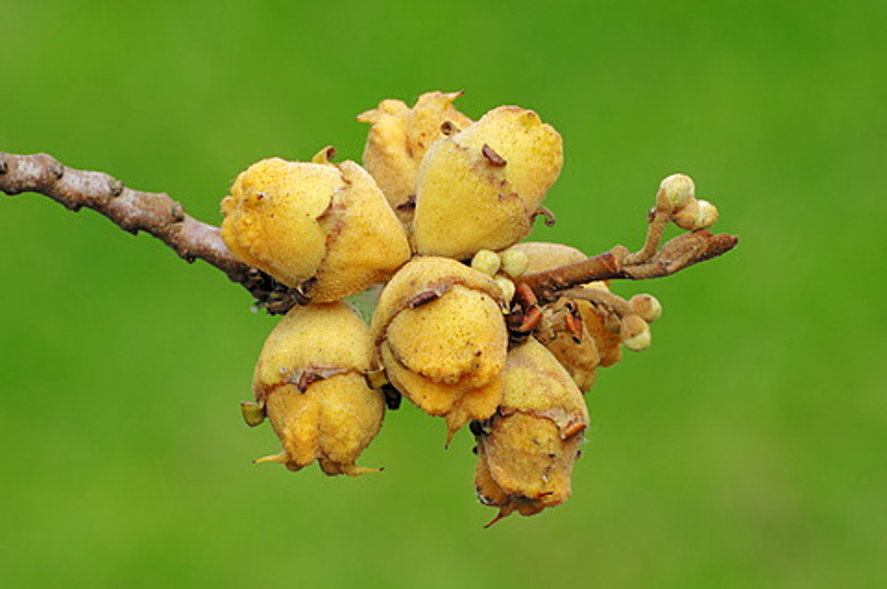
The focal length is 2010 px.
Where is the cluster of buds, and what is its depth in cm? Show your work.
Pixel: (437, 296)
Edge pixels: (222, 211), (614, 362)
Apparent size = sqrt((614 - 222)^2 + (362 - 211)^2) = 420 px
Physical size ≈ 3.0 cm
Distance from the camera = focal length * physical size / apparent size = 2010 * 3.0 / 420 = 14.4 cm
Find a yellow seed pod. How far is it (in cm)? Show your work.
Pixel: (315, 226)
Edge pixels: (224, 200), (409, 255)
Apparent size = sqrt((409 - 224)^2 + (255 - 200)^2) = 193 px
Physical size ≈ 1.3 cm
Distance from the camera = focal length * physical size / apparent size = 2010 * 1.3 / 193 = 13.5 cm
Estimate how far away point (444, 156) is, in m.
0.14
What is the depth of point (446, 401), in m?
0.14
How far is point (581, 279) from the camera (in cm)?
14.1
